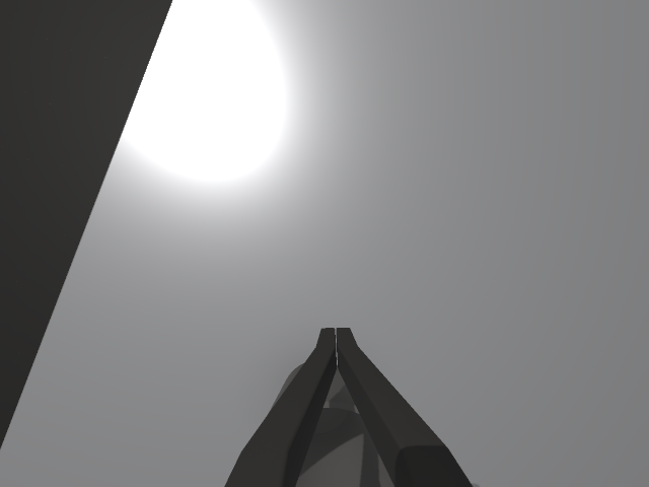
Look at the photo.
<question>What's the remaining forward stroke to the spot at 485,202? (Unit: millimeters) Use a full sentence.</question>
<answer>For the fingertips to be even with the spot at 485,202, the arm must advance 123 mm.</answer>
<question>To get my fingers lined up with the spot at 485,202, which way and how far do I move sideways? (Unit: millimeters) Use a full sentence.</question>
<answer>The lateral move that lines the hand up with the spot at 485,202 is 135 mm right.</answer>
<question>Is the spot at 75,352 leftward or rightward of the gripper? Use a full sentence.</question>
<answer>In this image, the spot at 75,352 sits on the gripper's left.</answer>
